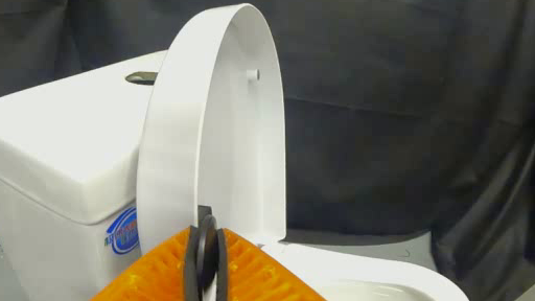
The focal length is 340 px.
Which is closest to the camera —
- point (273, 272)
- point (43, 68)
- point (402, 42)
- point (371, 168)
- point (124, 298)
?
point (124, 298)

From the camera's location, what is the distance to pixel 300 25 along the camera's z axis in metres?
0.939

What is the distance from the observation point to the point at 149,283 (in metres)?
0.109

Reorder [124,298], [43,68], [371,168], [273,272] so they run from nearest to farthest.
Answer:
[124,298] < [273,272] < [43,68] < [371,168]

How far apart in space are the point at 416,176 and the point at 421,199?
0.392 ft

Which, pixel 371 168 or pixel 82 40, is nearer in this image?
pixel 82 40

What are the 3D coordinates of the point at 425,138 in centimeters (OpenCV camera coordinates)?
(54.1, -2.5, 108.6)

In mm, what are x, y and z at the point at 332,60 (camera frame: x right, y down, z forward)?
(202, -298, 983)

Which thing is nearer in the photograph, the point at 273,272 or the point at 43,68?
the point at 273,272

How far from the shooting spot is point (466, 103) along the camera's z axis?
104.2 centimetres

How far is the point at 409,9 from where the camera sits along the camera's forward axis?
36.33 inches

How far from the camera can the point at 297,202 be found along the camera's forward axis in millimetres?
1167

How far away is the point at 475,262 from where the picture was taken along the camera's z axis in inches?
38.58

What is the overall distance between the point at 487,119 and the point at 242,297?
126.9cm

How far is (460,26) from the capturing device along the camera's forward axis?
0.941 m

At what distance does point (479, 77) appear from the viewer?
3.304 ft

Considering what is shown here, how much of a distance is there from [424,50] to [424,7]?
6.16 inches

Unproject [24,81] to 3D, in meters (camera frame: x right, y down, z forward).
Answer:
(-0.678, -0.198, 0.768)

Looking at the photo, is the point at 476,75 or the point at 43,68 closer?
the point at 43,68

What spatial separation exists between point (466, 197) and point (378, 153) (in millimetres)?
460

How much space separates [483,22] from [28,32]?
144.1 cm

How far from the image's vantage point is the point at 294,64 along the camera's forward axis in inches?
38.72

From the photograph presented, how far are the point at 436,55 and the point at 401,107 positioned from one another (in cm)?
22.7
